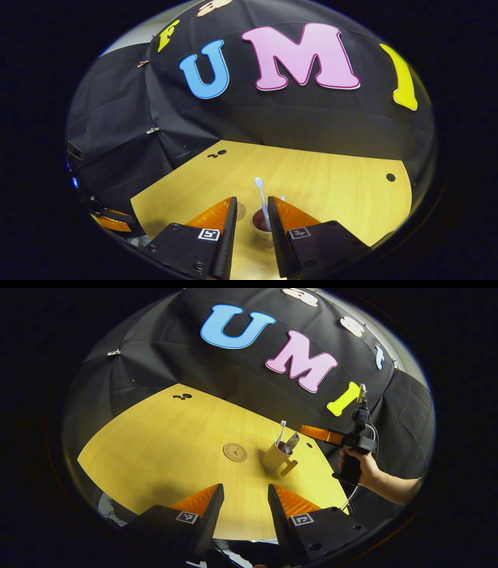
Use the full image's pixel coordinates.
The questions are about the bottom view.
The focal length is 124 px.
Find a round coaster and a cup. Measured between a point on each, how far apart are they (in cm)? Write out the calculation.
Round coaster: pixel (235, 451), depth ≈ 42.6 cm
Cup: pixel (275, 457), depth ≈ 39.5 cm
Offset across the image ≈ 13.7 cm
Depth offset = 42.6 − 39.5 = 3.1 cm
Distance = √(offset across the image² + depth offset²) = √(13.7² + 3.1²) = 14.0 cm
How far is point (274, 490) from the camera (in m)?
0.126
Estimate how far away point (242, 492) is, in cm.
30.3
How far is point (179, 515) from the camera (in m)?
0.063
